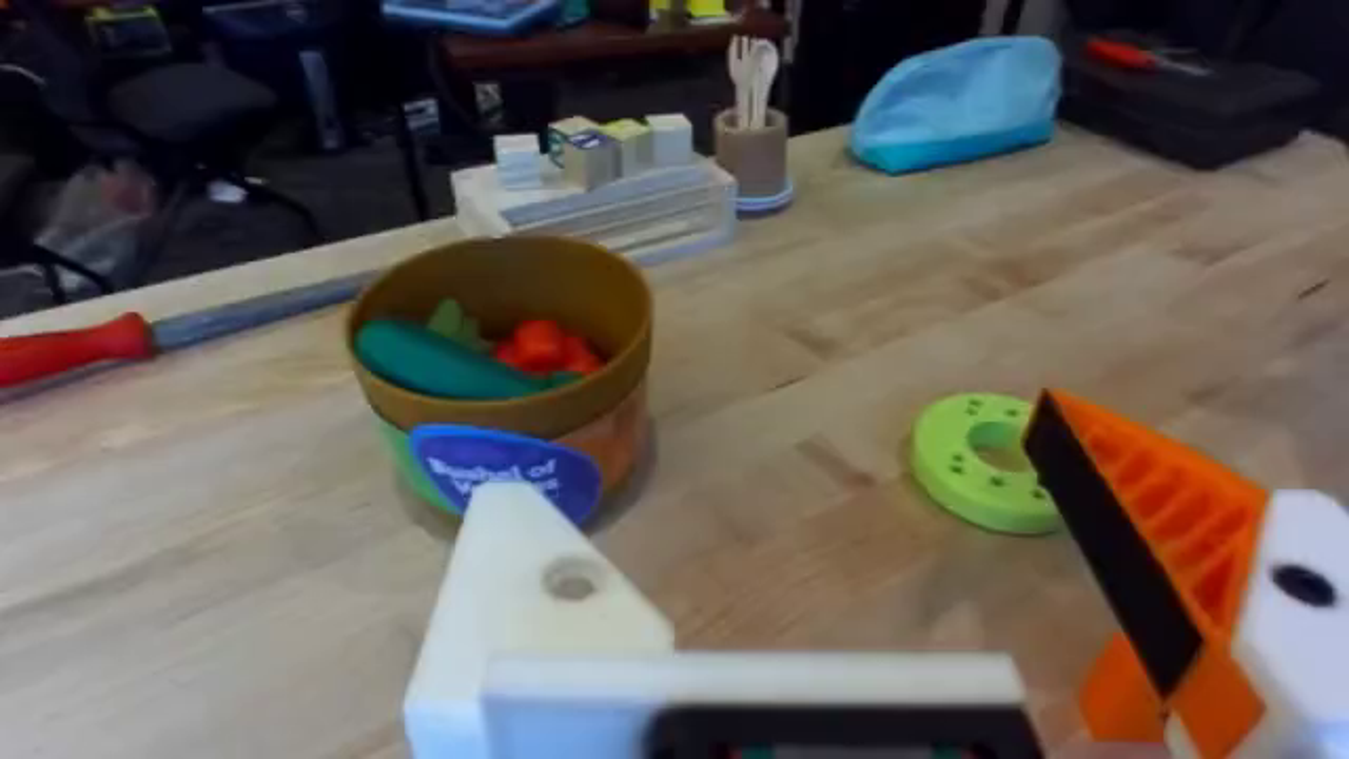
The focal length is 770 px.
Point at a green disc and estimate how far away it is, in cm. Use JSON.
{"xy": [985, 488], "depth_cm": 36.9}
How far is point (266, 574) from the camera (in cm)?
35.0
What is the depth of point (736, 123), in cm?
63.1
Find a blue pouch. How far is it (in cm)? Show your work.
Position in the image: (958, 106)
Endpoints: (943, 48), (968, 160)
Span in the image = √((968 − 943)² + (160 − 48)²) = 115 px
Actual span ≈ 10.1 cm
Distance from the camera = focal length × actual span ÷ span in the image = 770 × 10.1 ÷ 115 = 67.6 cm
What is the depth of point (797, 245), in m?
0.60
